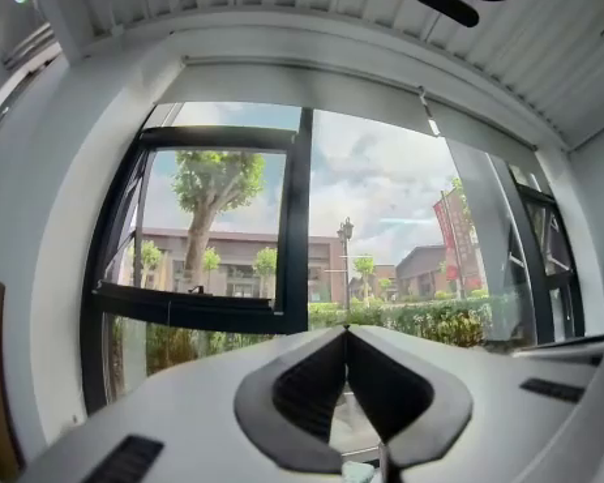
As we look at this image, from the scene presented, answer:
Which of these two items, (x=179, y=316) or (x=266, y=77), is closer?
(x=179, y=316)

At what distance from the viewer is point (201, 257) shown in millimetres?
823

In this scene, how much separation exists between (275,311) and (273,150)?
0.732 metres

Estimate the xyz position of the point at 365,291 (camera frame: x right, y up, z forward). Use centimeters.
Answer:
(27.4, -22.4, 81.7)

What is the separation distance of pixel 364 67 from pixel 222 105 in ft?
3.118

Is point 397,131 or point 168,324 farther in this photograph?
point 397,131

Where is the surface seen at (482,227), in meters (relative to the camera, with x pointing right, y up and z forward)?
(1.212, 0.080, 0.991)

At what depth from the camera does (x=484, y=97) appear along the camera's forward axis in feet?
3.050

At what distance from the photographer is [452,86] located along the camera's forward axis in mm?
955

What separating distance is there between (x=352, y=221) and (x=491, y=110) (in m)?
1.711

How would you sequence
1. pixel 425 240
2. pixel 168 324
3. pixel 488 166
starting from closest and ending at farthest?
pixel 168 324, pixel 425 240, pixel 488 166

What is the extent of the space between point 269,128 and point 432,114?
1.095 metres

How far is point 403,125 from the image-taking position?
933 millimetres

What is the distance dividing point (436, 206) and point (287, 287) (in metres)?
0.924

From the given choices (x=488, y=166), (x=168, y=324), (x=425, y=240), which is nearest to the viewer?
(x=168, y=324)

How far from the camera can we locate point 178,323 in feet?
2.177

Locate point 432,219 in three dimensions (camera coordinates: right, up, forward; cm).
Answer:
(71.3, 11.5, 92.4)

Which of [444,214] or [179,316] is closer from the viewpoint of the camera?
[179,316]

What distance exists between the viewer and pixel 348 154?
0.940 m

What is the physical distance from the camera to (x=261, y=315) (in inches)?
26.78

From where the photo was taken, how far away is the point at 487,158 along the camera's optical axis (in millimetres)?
1144

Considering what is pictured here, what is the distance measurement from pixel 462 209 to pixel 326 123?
39.51 inches

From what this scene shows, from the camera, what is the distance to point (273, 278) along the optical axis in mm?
767
